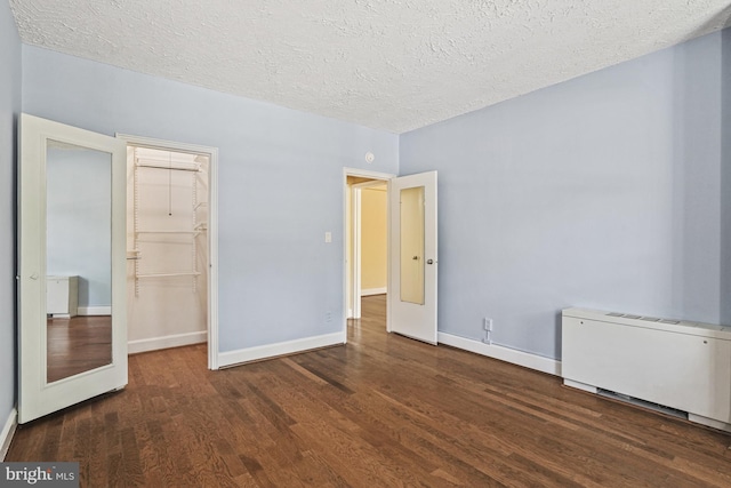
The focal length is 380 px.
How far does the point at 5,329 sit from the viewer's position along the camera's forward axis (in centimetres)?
221

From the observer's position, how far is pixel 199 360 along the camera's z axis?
3.81m

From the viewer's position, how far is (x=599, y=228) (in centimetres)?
314

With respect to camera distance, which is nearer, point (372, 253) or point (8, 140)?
point (8, 140)

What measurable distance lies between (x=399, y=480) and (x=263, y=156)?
311 cm

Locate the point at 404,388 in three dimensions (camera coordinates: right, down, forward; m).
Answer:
(0.33, 1.19, 3.12)

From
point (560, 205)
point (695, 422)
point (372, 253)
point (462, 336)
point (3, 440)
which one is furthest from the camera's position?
point (372, 253)

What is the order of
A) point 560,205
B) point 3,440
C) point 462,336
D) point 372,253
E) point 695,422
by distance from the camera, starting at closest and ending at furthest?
point 3,440, point 695,422, point 560,205, point 462,336, point 372,253

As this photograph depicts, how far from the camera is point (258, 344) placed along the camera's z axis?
12.6 ft

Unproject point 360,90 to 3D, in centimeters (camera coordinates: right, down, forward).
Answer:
(-5, -144, 354)

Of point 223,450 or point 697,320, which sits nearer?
point 223,450

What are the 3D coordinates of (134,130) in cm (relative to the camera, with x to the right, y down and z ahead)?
(-194, -95, 315)

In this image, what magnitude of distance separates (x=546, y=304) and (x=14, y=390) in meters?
4.11

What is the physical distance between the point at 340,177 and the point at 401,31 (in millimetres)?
2097

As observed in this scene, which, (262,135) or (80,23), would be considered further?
(262,135)

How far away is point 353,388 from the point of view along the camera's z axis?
3.12 m

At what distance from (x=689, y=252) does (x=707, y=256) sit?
0.33 ft

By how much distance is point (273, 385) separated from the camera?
10.4ft

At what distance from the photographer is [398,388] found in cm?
312

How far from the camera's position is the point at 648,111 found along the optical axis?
288 centimetres

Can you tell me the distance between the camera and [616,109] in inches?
120

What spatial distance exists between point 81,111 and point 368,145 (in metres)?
2.88

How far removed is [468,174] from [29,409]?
4.19 meters
